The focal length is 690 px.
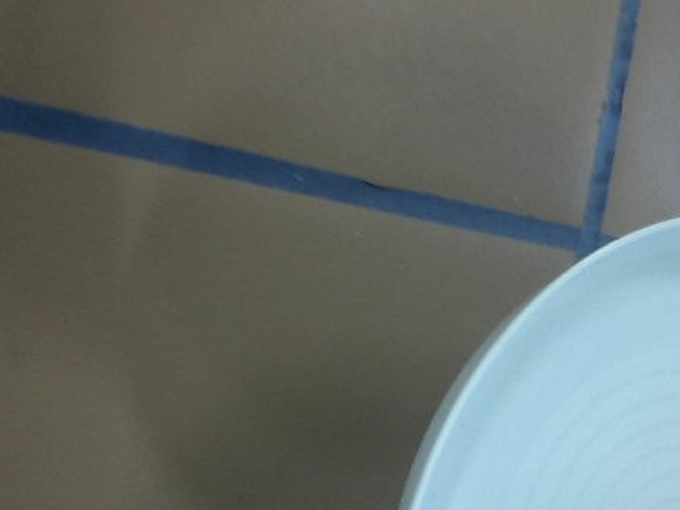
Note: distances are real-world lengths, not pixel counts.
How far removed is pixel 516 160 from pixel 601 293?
93 millimetres

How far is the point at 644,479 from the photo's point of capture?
0.634ft

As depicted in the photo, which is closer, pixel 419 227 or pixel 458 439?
pixel 458 439

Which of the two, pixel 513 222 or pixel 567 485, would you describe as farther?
pixel 513 222

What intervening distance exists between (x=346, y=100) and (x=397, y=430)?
0.385 ft

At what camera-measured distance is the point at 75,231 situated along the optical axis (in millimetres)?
201

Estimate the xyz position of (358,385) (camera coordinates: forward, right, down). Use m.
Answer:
(0.242, 0.007, 0.046)

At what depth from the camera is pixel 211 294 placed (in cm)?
21.9

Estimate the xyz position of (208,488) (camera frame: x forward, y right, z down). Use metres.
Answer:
(0.222, -0.042, 0.075)

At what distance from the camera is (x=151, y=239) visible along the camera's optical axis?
0.210 meters

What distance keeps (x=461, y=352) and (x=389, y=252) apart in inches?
1.92

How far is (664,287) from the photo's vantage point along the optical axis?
0.188 m

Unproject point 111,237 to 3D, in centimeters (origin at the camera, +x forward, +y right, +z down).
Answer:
(20.6, -6.8, -0.5)

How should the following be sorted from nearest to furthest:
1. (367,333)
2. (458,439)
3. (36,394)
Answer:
(458,439), (36,394), (367,333)

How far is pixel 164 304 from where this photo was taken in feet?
0.699

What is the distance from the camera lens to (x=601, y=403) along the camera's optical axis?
7.37 inches

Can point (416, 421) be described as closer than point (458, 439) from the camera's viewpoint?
No

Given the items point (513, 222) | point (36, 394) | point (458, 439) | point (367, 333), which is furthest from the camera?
point (513, 222)

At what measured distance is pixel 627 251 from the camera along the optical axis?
17.4 centimetres

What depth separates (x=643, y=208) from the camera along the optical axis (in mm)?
290

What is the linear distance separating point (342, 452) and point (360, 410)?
0.051 feet

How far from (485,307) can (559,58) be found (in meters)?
0.100

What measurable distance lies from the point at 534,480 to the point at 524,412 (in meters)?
0.019
